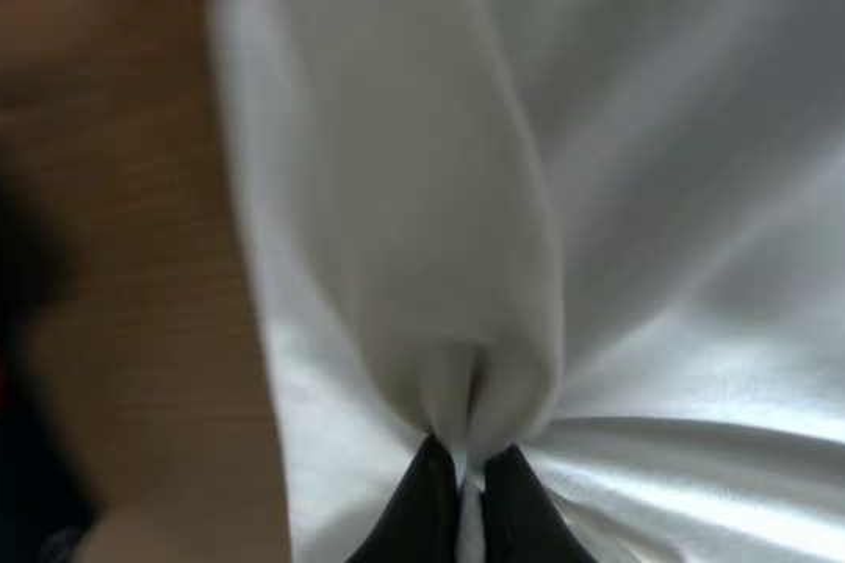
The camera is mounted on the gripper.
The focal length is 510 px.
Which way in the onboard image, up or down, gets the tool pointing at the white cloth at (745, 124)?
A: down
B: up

B: up

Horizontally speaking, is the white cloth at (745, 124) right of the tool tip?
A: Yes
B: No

A: Yes

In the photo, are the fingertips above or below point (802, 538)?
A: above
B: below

A: above

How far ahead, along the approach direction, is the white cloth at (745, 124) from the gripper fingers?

0.5 centimetres

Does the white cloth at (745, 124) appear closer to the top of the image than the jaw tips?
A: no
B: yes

B: yes

